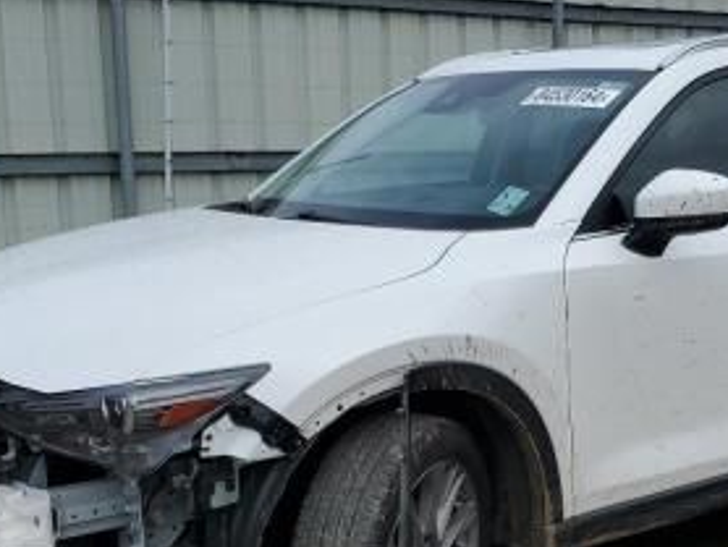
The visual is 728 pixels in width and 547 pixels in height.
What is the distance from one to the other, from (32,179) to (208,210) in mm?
4066

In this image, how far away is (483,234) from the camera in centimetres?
384

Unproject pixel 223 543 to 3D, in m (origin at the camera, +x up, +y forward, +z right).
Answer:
(-0.64, 3.20, -0.33)

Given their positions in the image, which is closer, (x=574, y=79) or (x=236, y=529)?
(x=236, y=529)

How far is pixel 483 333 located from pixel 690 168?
1.06 meters

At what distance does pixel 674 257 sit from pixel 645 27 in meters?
7.91

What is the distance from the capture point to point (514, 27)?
10634 millimetres

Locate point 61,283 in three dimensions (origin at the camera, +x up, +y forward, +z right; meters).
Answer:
(-0.03, 3.82, -0.84)

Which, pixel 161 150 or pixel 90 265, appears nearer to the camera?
pixel 90 265

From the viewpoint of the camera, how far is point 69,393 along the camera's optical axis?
320cm

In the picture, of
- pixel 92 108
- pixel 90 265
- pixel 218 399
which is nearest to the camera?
pixel 218 399

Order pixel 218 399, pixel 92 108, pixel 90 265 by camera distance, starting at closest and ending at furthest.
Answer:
pixel 218 399 → pixel 90 265 → pixel 92 108

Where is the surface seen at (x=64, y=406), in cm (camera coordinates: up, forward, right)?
(-31, 318, -70)

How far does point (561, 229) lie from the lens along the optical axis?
12.8 ft

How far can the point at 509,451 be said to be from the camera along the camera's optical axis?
3858 millimetres

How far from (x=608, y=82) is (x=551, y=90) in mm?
215

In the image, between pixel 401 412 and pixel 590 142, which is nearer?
pixel 401 412

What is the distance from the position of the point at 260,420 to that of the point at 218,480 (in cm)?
17

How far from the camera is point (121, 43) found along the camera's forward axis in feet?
28.9

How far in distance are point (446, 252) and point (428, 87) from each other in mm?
1482

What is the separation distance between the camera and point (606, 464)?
3.96m

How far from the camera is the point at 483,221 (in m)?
3.92

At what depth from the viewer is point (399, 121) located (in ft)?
16.2
